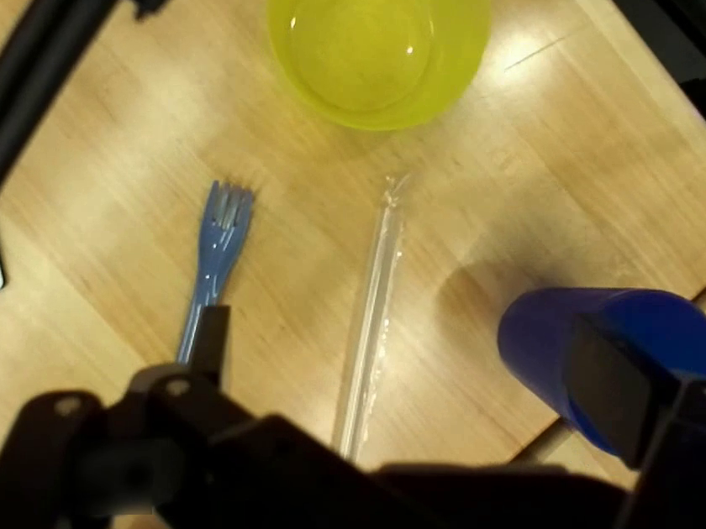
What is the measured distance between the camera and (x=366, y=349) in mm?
382

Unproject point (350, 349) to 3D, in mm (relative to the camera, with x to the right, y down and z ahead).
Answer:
(-2, 53, 382)

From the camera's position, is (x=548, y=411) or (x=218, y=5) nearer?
(x=218, y=5)

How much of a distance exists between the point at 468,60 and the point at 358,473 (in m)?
0.304

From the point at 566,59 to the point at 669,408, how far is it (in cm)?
32.1

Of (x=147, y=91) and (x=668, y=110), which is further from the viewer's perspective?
(x=668, y=110)

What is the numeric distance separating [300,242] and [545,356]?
5.95 inches

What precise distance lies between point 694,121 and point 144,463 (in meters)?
0.414

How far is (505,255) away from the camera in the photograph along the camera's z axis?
39.7 cm

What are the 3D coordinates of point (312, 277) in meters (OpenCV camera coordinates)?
(-0.025, 0.008, 0.376)

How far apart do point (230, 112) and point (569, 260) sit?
0.230 meters

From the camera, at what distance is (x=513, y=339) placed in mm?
374

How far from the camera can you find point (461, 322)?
394 millimetres

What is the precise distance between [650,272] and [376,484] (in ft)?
1.244

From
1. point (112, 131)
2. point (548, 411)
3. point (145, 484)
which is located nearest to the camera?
point (145, 484)

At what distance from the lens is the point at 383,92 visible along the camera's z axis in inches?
14.89

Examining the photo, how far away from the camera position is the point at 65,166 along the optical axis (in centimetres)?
35.1

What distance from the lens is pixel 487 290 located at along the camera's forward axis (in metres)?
0.396

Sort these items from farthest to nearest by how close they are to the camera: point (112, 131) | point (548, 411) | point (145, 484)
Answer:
point (548, 411) → point (112, 131) → point (145, 484)

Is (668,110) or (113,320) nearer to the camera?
(113,320)

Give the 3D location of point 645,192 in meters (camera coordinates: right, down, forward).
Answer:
(0.183, -0.045, 0.410)

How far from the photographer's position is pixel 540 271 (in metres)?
0.401

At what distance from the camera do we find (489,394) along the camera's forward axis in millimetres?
401
